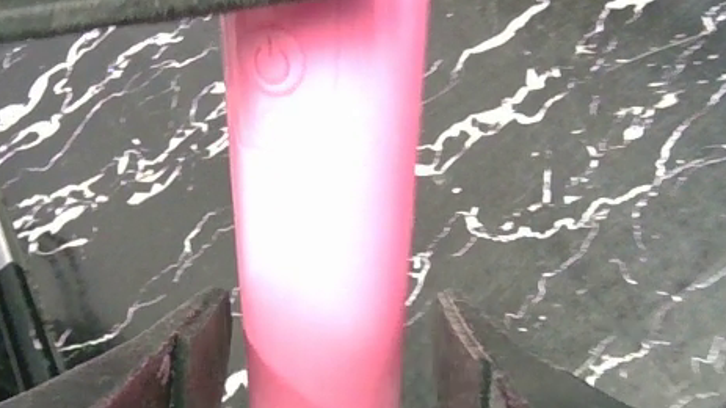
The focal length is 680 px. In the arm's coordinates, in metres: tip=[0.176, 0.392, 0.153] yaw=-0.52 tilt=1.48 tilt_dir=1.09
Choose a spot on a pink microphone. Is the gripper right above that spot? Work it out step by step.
Pink microphone: at (322, 55)
Where the gripper would land: (327, 304)
Offset right in the image ≈ 0.025 m
Offset up in the image ≈ 0.007 m
Image right, in the arm's axes = (cos(yaw), sin(yaw)) = (cos(-0.52), sin(-0.52)) = (0.868, -0.497)
Image up, in the arm's axes = (-sin(yaw), cos(yaw)) = (0.497, 0.868)
Move = offset right · image right + offset up · image up = 0.025 · (0.868, -0.497) + 0.007 · (0.497, 0.868) = (0.025, -0.006) m
Target = tip + move = (0.176, 0.392) + (0.025, -0.006) = (0.201, 0.386) m
Distance to move = √(0.025² + (-0.006)²) = 0.026 m
Lined up (within 0.02 m)? 0.026 ≥ 0.02, so no
